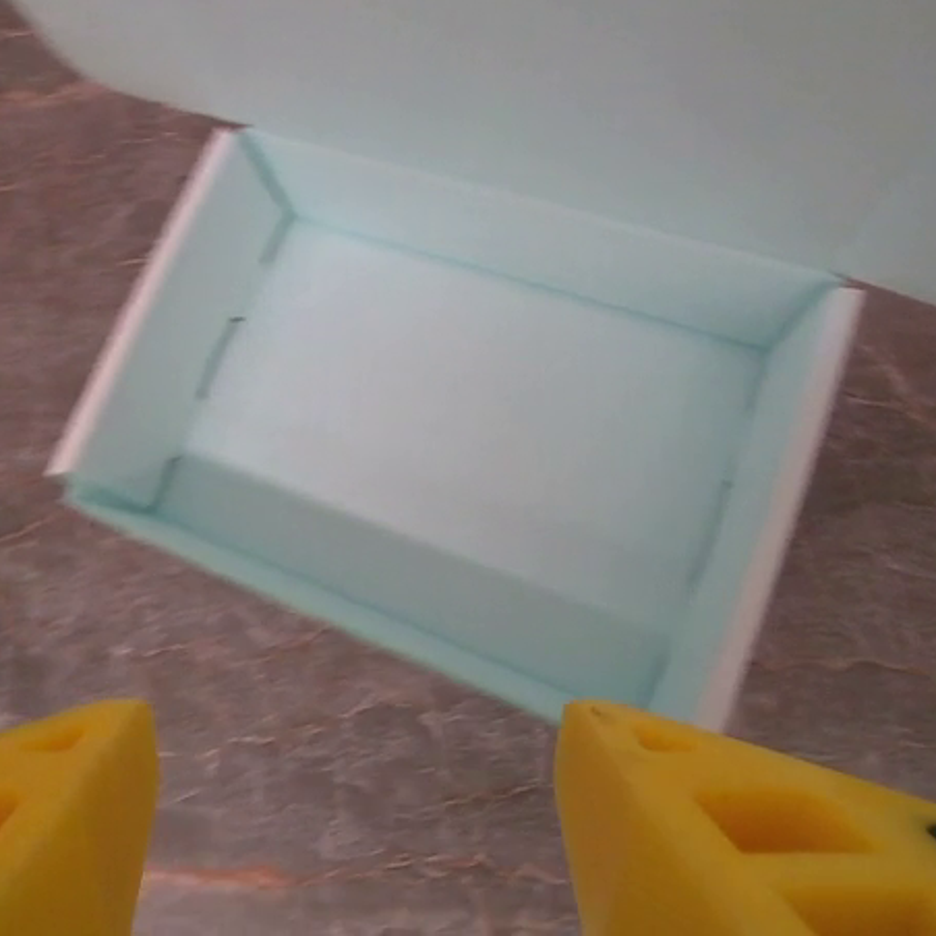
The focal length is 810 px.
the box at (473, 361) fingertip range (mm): 144
